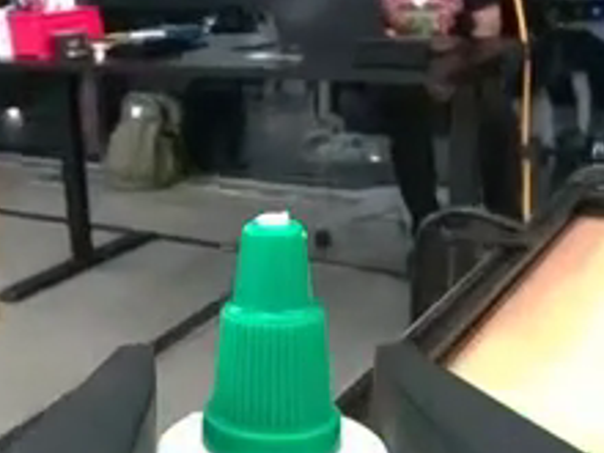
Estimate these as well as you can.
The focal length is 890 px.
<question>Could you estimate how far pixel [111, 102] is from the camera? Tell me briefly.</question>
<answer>Depth: 4.5 m.</answer>
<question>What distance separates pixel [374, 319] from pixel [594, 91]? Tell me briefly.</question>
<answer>roughly 1.5 m</answer>
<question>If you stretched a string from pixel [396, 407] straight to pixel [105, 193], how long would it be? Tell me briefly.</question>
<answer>Close to 4.1 m.</answer>
